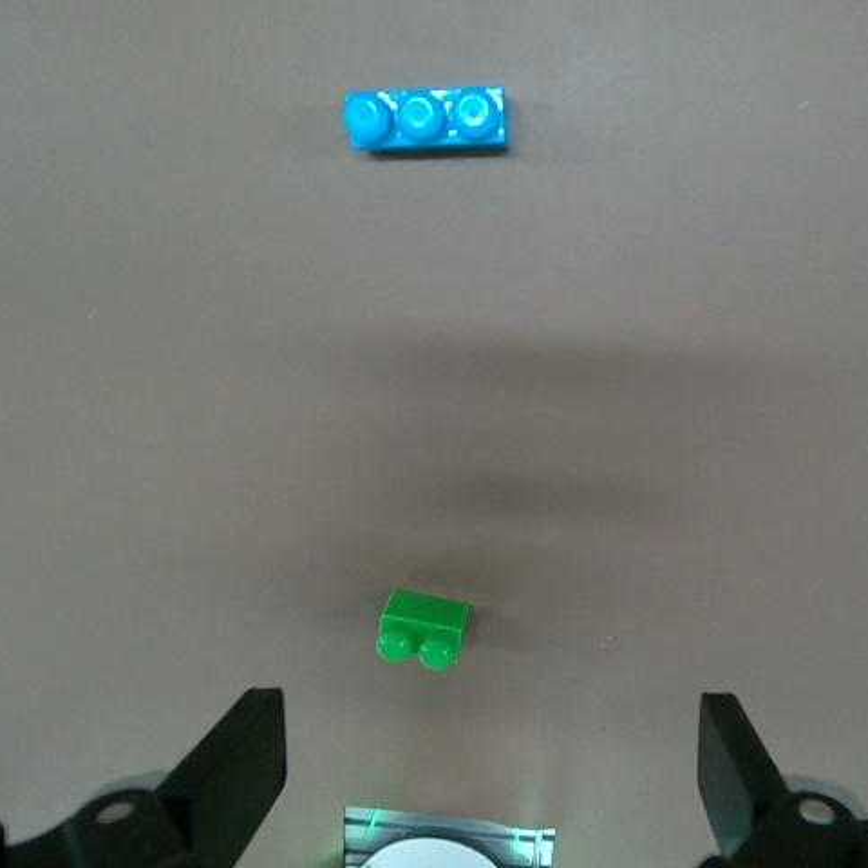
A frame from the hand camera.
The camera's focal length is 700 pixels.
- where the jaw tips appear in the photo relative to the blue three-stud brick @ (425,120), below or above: below
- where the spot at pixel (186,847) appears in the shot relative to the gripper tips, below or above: below
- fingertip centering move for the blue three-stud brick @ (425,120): left: 56 mm and up: 228 mm
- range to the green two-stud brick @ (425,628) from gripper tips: 378 mm
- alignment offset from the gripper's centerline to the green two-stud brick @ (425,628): left: 75 mm and down: 109 mm
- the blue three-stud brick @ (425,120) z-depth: 407 mm
